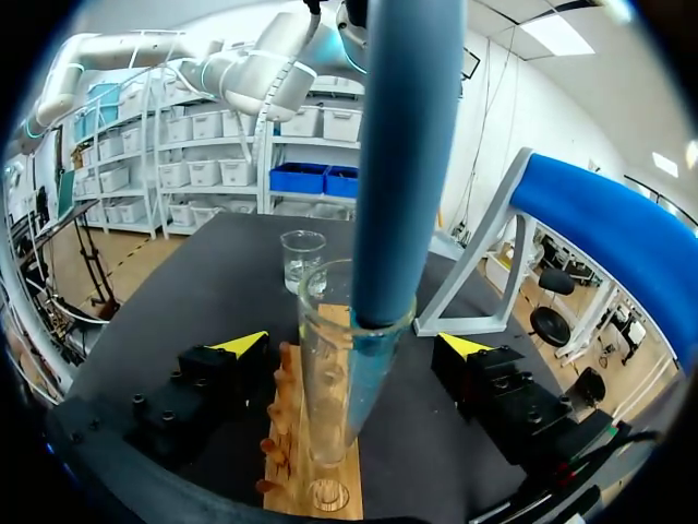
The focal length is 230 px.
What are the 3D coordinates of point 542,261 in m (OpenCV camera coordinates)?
(2.508, 0.081, 2.296)

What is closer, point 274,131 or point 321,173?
point 274,131

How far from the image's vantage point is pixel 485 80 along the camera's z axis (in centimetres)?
163.2

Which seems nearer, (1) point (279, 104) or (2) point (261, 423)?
(2) point (261, 423)

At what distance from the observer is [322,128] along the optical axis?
4.993 feet

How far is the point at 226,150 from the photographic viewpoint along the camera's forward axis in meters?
1.824

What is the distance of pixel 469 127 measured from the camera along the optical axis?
1.912 m

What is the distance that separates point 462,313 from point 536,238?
115.02 inches

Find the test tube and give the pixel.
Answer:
[328,415]

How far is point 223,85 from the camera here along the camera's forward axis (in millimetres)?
221

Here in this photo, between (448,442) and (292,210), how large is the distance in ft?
6.758

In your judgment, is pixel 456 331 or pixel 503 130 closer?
pixel 456 331

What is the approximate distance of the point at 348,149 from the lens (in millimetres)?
2025

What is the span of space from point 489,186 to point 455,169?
514mm

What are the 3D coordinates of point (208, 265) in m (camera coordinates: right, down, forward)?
(-0.272, 0.020, 0.370)

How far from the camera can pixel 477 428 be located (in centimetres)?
17.1

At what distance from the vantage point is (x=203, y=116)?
4.378 feet

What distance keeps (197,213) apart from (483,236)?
7.077 ft
